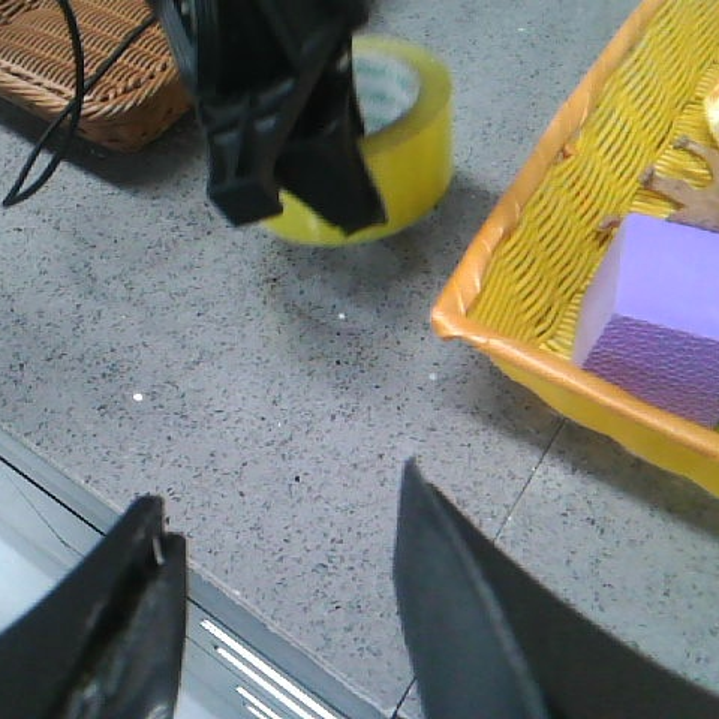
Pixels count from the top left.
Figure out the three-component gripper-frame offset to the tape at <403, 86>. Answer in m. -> 0.060 to the right; 0.061 up; 0.288 forward
